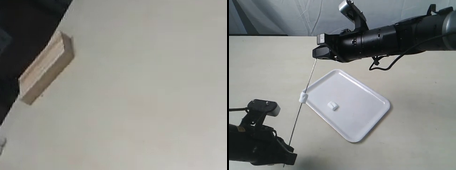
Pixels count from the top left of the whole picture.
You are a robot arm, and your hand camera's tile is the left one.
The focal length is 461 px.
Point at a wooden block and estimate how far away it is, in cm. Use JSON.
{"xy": [47, 67], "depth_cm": 70.2}
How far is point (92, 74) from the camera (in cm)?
62.6
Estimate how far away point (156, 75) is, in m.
0.514
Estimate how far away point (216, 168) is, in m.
0.392
